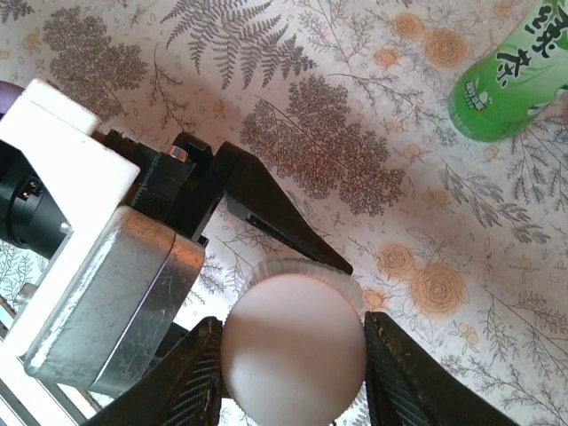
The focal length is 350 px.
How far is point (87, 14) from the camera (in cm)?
33.9
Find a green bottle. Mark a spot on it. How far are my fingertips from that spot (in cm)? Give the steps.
Where the fingertips would meet: pixel (292, 332), depth ≈ 9.6 cm
Green bottle: pixel (501, 93), depth ≈ 23.9 cm
Forward = object depth - fingertip depth = 23.9 - 9.6 = 14.3 cm
Right of the fingertips ≈ 14.9 cm
Down from the fingertips ≈ -11.8 cm
Straight-line distance = √(forward² + right² + down²) = √(14.3² + 14.9² + (-11.8)²) = 23.8 cm
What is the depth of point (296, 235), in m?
0.158
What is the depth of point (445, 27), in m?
0.322
